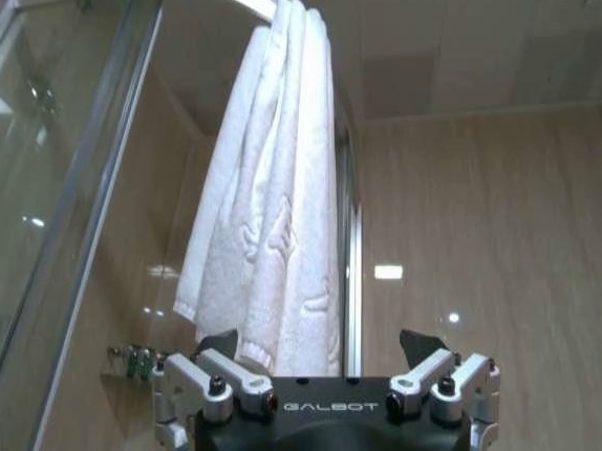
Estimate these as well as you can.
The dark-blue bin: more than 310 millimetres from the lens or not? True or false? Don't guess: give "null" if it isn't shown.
null
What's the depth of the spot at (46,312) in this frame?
About 553 millimetres.
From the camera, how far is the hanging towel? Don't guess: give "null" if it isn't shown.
554 millimetres, roughly.
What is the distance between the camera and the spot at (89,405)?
Roughly 1183 millimetres.
